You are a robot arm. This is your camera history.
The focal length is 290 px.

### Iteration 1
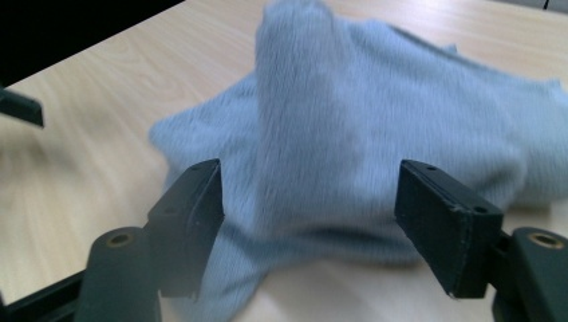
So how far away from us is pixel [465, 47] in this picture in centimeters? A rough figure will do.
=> 30

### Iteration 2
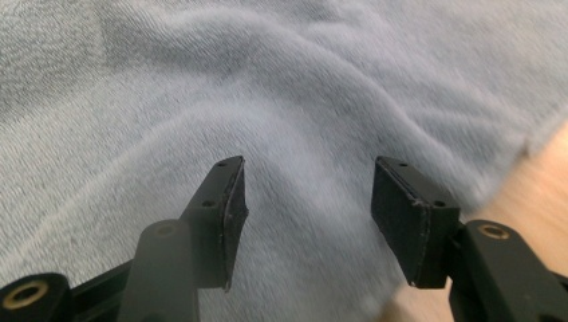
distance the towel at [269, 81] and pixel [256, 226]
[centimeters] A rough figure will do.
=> 7

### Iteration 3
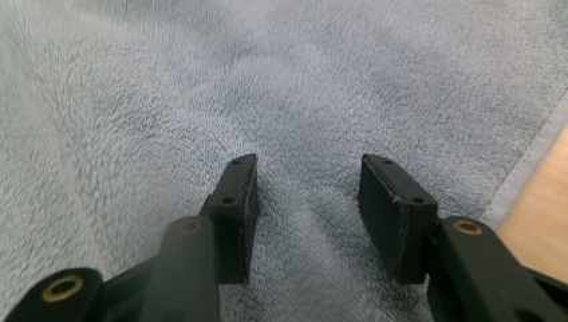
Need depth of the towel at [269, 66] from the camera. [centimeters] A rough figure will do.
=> 15
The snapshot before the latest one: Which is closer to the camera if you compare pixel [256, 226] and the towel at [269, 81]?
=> pixel [256, 226]

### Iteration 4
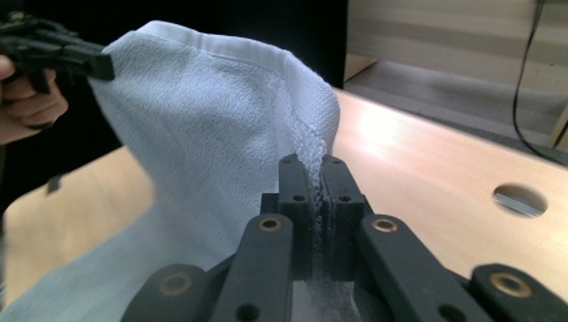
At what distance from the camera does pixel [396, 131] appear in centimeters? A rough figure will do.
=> 47
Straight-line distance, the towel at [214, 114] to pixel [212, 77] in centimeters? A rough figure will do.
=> 3

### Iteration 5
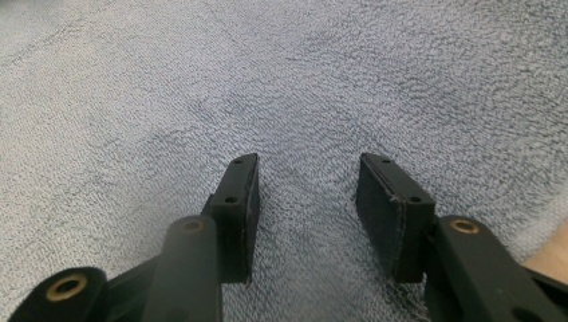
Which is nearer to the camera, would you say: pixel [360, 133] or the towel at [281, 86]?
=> pixel [360, 133]

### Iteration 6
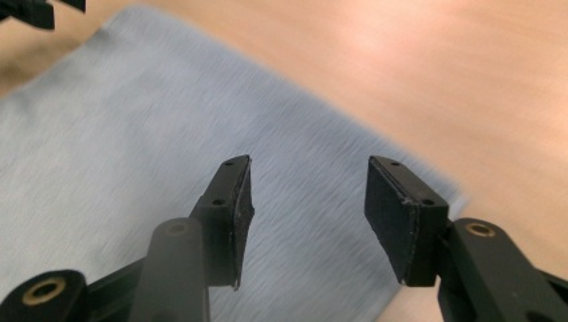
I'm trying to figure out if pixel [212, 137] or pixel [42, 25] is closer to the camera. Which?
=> pixel [212, 137]
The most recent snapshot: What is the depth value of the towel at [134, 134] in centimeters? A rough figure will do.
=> 22
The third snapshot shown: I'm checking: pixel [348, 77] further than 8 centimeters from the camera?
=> Yes
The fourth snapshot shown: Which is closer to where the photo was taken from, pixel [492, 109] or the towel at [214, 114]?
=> towel at [214, 114]
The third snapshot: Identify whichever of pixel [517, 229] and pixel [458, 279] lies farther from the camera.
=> pixel [517, 229]
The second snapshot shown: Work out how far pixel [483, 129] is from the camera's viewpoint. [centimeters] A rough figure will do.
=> 11
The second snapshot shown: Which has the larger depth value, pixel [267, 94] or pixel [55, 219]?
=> pixel [267, 94]
